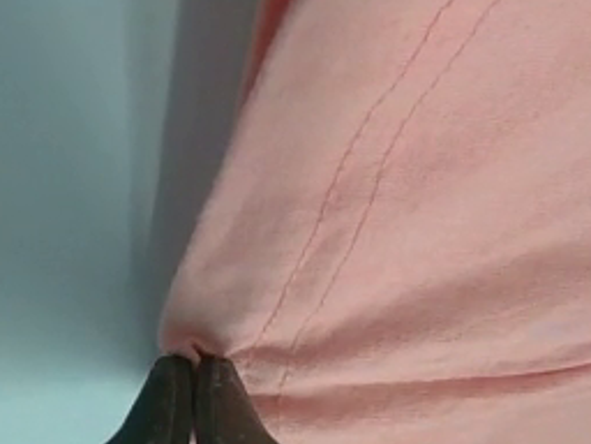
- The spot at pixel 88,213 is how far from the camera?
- 127 mm
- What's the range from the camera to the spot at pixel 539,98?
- 131 mm
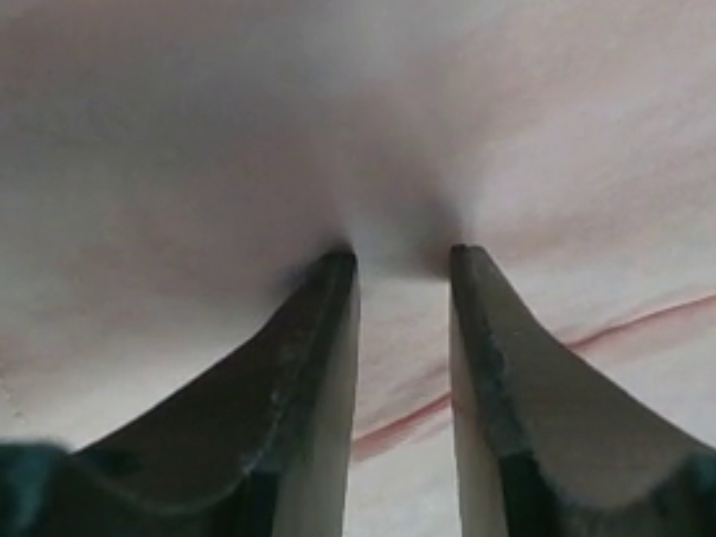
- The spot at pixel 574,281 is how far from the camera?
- 163 mm
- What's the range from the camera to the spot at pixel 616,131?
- 143 mm
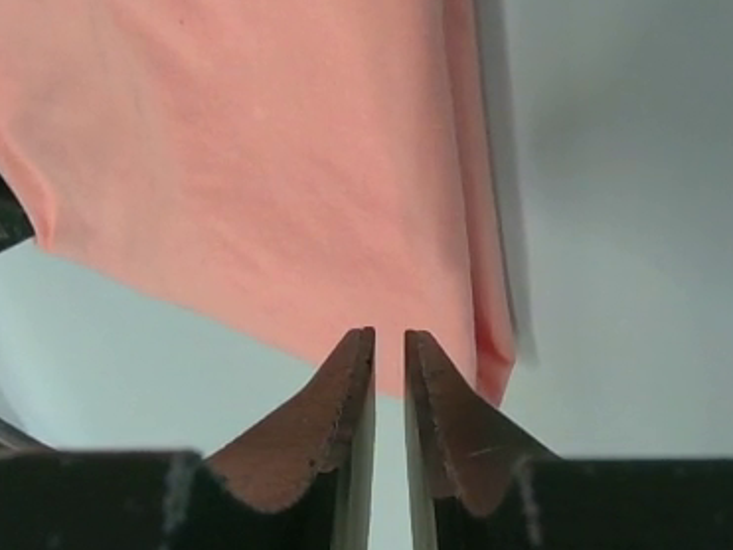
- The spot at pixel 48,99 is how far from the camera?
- 268 mm
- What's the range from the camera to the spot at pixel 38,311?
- 467 mm
